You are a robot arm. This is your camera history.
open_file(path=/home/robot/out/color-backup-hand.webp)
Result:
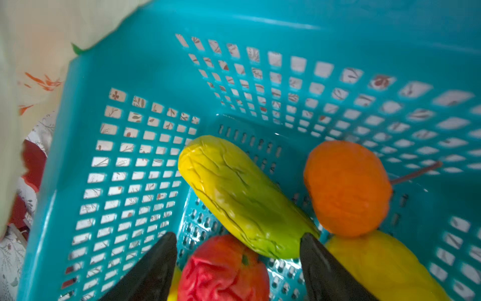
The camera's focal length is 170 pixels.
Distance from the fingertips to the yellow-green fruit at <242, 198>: 3 centimetres.
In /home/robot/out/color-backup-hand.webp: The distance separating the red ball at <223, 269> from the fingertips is 4 centimetres.
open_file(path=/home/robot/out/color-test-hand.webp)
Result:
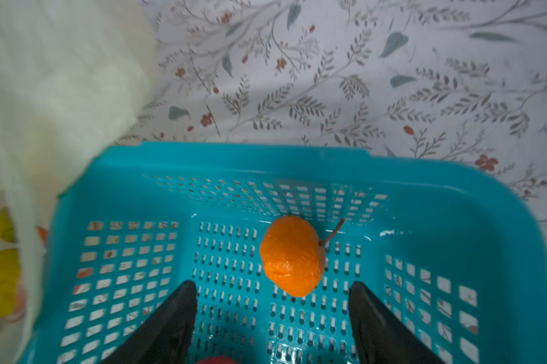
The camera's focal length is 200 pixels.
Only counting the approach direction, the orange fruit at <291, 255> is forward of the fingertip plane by 4 centimetres.
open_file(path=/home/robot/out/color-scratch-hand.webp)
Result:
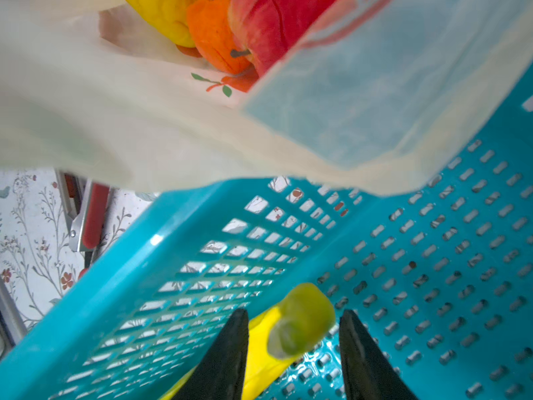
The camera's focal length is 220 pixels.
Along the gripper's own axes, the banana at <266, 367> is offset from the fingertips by 1 centimetre to the left, 5 centimetres down and 1 centimetre forward.
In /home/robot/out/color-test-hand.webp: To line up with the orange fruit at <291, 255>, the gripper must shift right.
